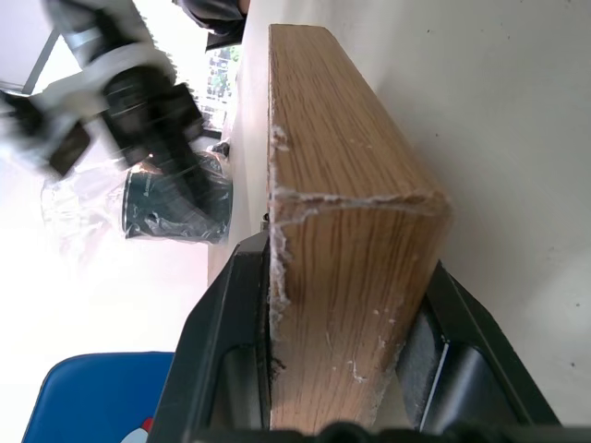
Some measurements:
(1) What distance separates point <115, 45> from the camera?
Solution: ~8.6 inches
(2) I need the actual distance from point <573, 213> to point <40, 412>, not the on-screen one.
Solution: ~15.8 inches
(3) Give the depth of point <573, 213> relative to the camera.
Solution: ~2.9 inches
